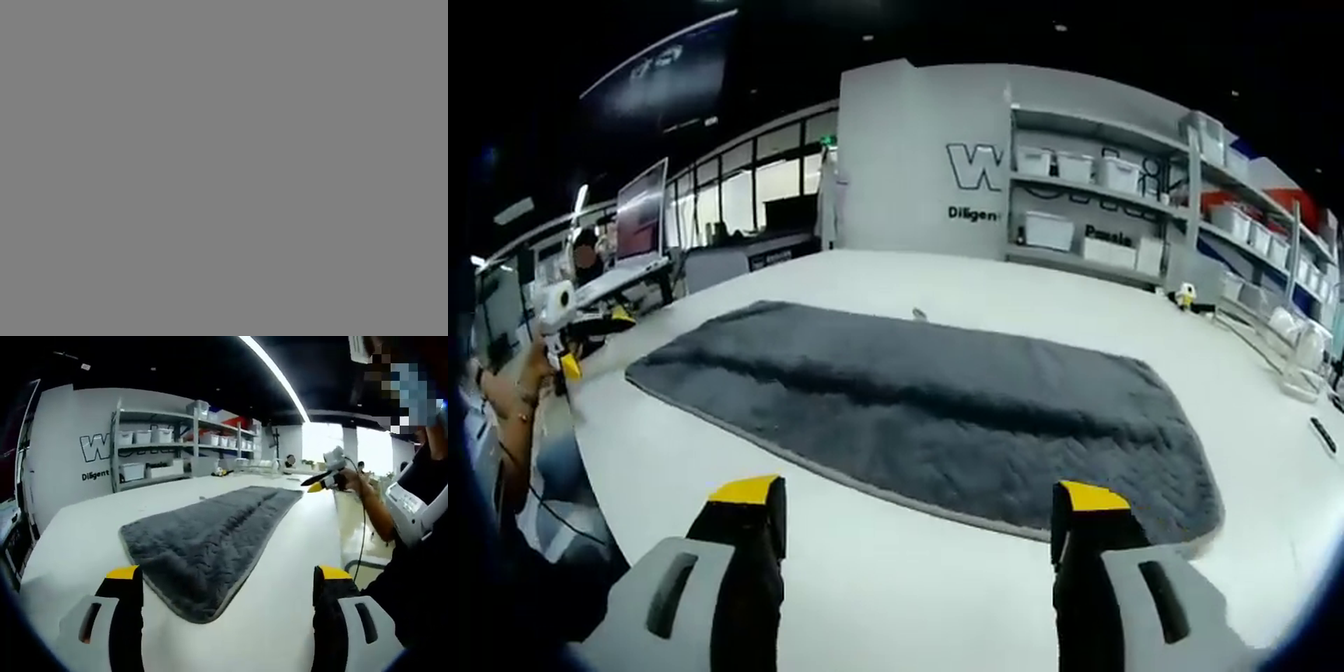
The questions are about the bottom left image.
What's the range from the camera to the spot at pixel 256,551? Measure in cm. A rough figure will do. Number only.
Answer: 24
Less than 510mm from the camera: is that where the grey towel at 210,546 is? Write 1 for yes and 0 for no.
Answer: 1
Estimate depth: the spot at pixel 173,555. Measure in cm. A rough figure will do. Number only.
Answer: 22
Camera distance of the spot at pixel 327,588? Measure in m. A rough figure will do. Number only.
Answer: 0.07
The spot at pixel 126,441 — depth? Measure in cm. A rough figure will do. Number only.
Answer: 172
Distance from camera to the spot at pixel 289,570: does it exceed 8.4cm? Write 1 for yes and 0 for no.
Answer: 1
